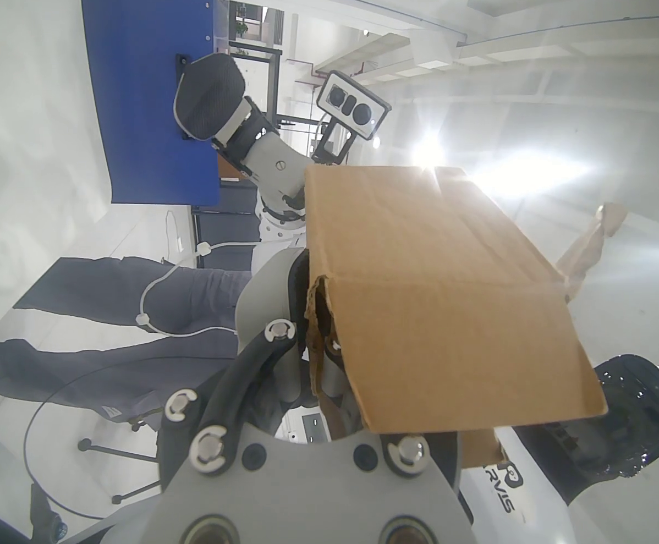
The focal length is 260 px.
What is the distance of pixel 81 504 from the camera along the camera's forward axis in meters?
1.08

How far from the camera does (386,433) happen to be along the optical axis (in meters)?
0.06

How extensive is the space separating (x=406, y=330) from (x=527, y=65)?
5.86 metres

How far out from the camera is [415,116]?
19.441 feet

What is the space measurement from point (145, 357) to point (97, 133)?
0.52 m

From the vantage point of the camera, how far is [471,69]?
4.70 meters

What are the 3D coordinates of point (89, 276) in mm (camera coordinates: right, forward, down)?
(-729, 730, 13)

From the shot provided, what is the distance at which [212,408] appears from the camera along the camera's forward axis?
67 millimetres

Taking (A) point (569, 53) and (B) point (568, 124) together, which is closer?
(A) point (569, 53)

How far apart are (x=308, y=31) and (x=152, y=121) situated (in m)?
7.32

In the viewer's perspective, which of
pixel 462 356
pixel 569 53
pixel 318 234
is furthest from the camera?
pixel 569 53

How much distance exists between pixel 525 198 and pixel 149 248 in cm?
545.8

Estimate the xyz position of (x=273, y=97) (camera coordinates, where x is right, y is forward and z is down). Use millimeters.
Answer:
(-344, 1590, -1083)

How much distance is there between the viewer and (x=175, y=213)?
346.6 centimetres

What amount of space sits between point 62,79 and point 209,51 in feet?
0.82

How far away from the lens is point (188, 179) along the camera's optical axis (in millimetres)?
520

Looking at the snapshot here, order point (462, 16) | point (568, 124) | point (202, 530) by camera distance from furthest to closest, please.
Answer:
point (462, 16) > point (568, 124) > point (202, 530)

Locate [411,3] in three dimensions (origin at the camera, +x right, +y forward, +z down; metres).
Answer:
(1.415, 4.280, -4.574)

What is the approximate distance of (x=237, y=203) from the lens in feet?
13.93

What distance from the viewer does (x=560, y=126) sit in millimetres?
3797

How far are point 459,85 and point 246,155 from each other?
6.35m

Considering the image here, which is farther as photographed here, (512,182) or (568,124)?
(512,182)
